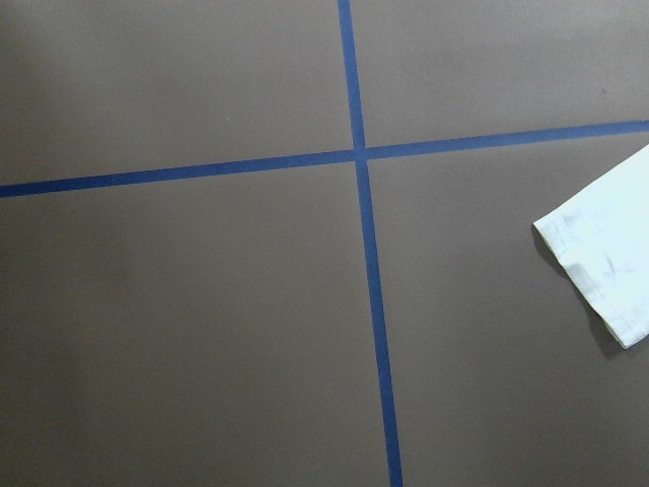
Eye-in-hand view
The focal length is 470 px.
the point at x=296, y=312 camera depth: 14.6 inches
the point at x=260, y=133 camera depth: 15.1 inches
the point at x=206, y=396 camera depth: 14.4 inches
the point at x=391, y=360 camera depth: 14.5 inches
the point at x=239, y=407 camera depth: 14.4 inches
